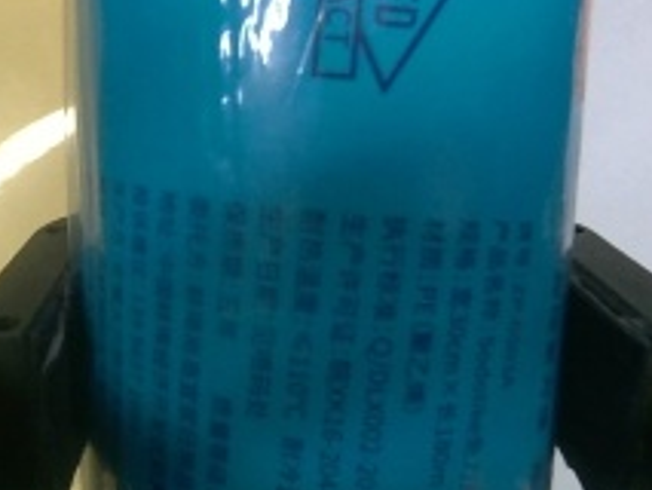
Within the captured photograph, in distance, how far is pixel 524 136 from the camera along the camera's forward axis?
0.069m

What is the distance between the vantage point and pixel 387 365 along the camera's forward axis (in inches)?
2.67

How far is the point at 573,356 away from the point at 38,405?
0.064 metres

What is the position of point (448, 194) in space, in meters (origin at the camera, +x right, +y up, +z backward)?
(0.012, 0.005, -0.066)

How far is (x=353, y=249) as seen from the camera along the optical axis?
2.56 inches

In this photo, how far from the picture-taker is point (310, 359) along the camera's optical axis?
0.067 m

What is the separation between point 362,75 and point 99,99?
0.029 meters

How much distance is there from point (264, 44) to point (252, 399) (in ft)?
0.115

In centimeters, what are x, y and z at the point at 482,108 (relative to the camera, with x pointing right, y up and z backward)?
(1.5, 1.3, -6.6)

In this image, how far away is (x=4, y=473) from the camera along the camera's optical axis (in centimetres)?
7.0

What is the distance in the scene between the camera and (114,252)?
2.77 inches

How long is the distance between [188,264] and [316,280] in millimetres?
13

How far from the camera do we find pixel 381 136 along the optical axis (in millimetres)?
63

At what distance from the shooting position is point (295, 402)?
67 millimetres

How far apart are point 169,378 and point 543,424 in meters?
0.043

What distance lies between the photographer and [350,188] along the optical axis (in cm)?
6.4

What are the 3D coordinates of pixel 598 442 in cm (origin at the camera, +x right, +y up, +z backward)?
(3.1, -2.3, -8.3)
